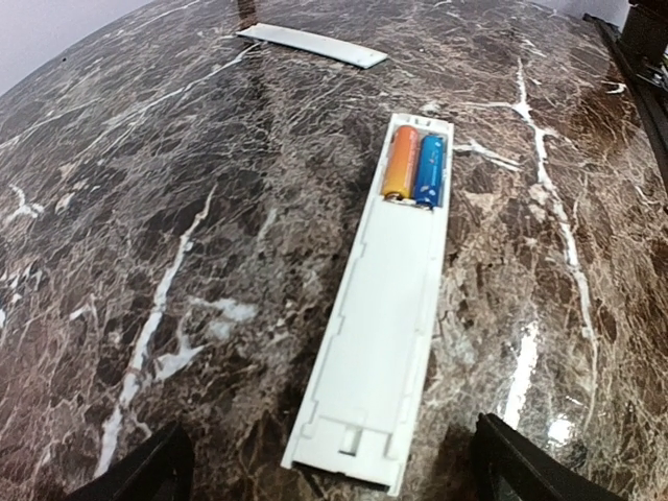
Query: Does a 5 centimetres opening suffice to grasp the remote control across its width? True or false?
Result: true
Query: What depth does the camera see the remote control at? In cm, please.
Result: About 9.9 centimetres from the camera.
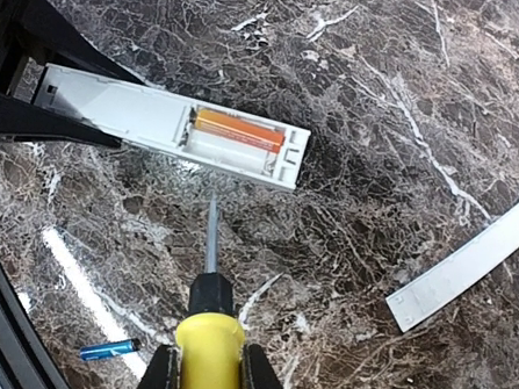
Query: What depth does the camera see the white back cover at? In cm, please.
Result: About 24.7 centimetres from the camera.
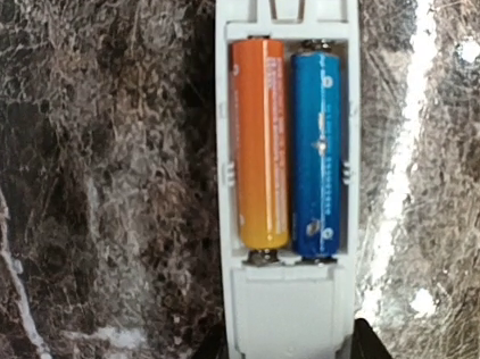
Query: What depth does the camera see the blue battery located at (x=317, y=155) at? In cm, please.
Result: About 7.6 centimetres from the camera.
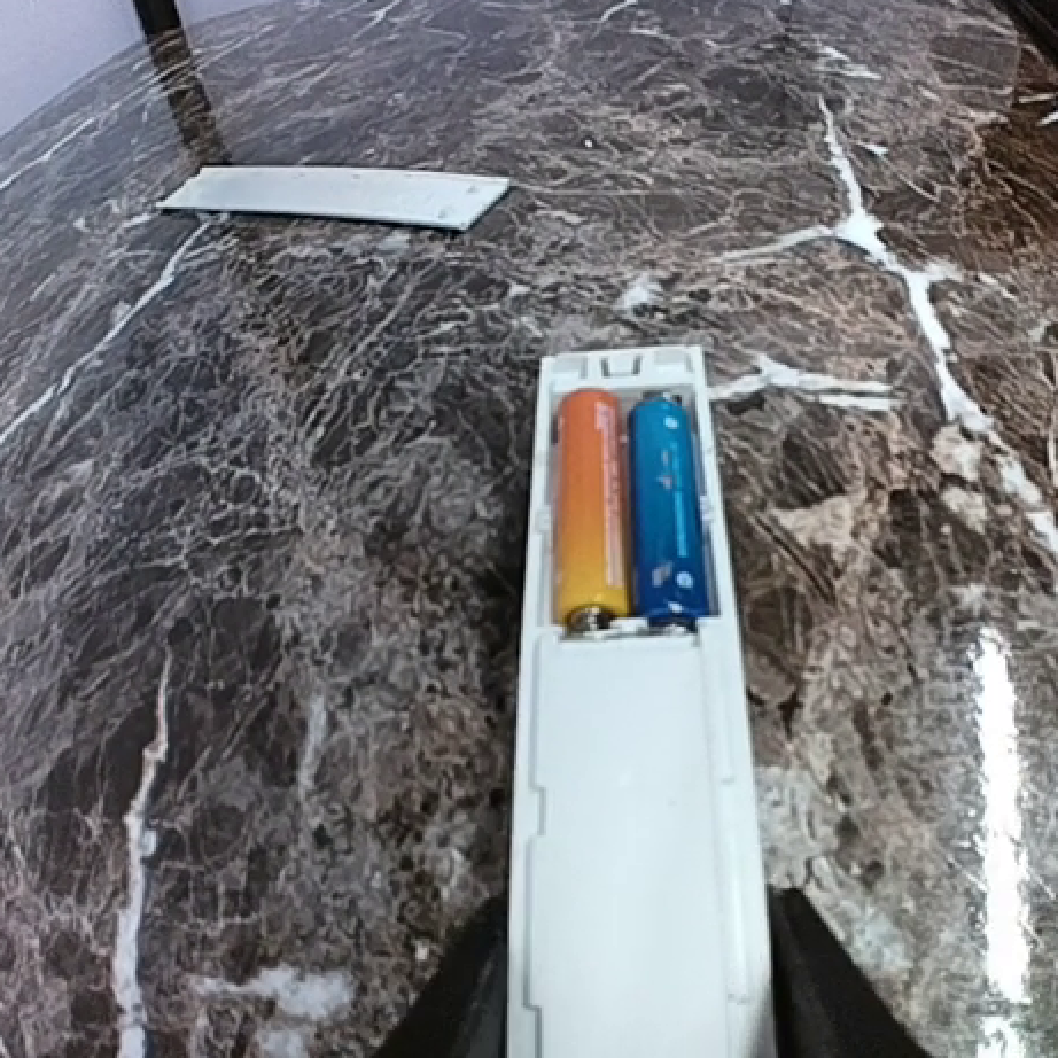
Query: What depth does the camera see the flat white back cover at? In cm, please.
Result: About 23.5 centimetres from the camera.
